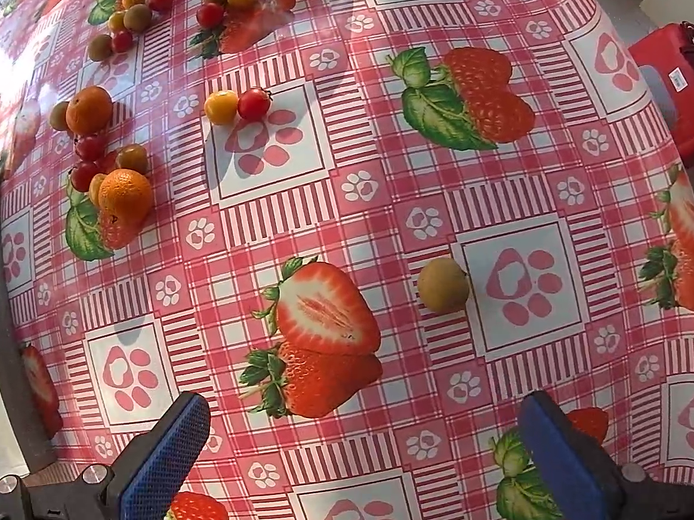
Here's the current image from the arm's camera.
After swapping the positions of the small orange @ (91, 107) and the small brown-green kiwi-like fruit @ (443, 282) in an editor, which side of the small brown-green kiwi-like fruit @ (443, 282) is the small orange @ (91, 107) on, left or right?
Answer:
Right.
If a person described the small brown-green kiwi-like fruit @ (443, 282) as being to the left of the small orange @ (91, 107) here, did they make an error?
Answer:
Yes.
